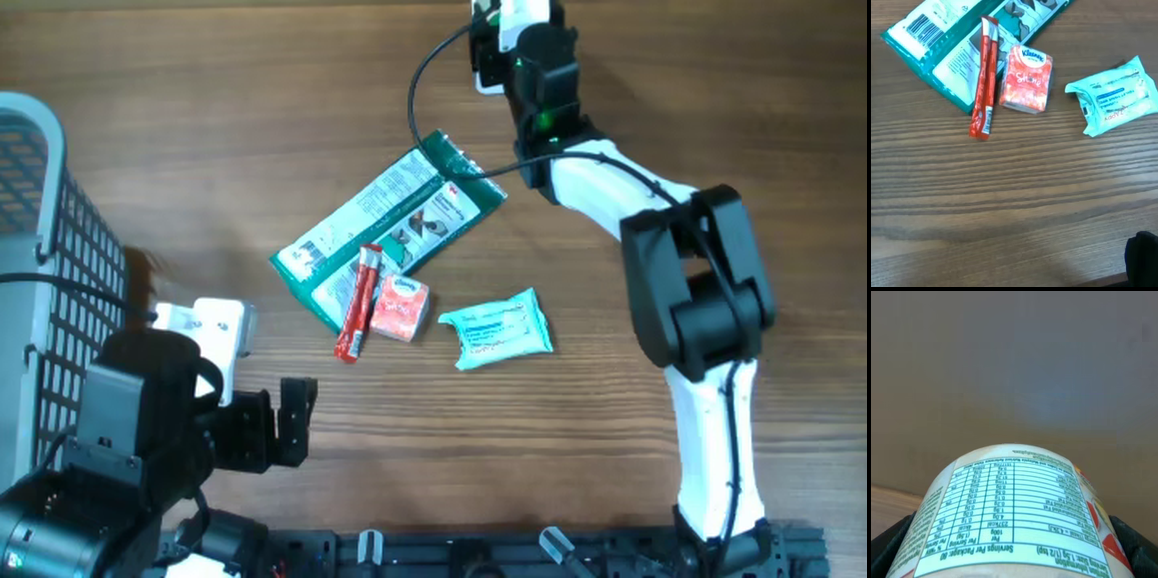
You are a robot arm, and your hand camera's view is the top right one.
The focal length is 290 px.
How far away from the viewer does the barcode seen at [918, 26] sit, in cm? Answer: 33.7
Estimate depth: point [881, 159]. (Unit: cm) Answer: 32.0
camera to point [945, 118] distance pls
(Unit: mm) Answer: 345
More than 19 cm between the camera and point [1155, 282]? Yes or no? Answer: No
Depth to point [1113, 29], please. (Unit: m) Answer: 0.425
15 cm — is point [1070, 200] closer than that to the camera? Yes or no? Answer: No
